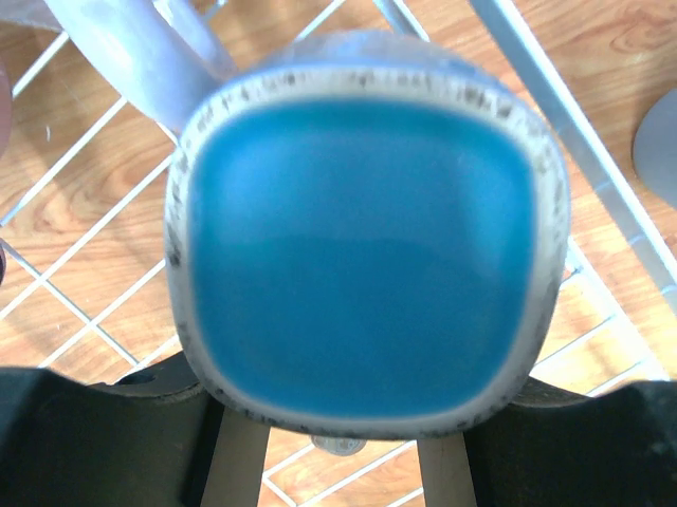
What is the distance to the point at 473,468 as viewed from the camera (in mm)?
68

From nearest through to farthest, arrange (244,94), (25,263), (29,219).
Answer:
(244,94), (25,263), (29,219)

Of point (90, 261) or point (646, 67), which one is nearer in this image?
point (646, 67)

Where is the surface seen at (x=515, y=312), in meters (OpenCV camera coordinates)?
(0.027, 0.009, 0.066)

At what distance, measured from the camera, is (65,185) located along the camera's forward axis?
0.663 ft

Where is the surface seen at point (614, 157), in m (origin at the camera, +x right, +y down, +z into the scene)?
(0.125, -0.046, 0.190)

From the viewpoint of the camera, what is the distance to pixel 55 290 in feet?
0.576

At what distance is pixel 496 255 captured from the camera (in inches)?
2.53

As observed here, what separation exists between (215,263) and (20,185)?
0.198 meters

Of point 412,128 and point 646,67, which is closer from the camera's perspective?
point 412,128

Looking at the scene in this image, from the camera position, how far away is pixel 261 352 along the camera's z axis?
0.071m

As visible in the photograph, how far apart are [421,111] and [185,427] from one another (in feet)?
0.193

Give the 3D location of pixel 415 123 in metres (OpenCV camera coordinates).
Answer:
(0.010, -0.020, 0.061)

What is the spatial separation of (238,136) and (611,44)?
0.188 meters

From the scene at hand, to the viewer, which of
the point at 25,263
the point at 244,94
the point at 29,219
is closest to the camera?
the point at 244,94

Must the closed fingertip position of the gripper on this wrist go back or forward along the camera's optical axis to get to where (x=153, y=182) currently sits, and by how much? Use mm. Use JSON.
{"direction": "forward", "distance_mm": 51}

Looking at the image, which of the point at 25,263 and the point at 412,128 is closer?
the point at 412,128

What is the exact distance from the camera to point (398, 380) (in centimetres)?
7.0

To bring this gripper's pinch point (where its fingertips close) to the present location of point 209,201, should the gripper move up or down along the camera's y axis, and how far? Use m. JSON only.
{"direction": "up", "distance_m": 0.027}

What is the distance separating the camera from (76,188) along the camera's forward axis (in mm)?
202

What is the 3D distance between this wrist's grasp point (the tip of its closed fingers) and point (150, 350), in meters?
0.138

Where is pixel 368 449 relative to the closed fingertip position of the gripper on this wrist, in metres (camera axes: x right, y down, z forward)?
(0.015, 0.097, 0.097)

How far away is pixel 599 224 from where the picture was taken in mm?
200

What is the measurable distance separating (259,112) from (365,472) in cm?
24.2

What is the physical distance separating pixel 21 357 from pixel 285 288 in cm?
24.6

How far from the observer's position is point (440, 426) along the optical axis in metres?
0.071

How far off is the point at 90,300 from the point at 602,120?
0.271 meters
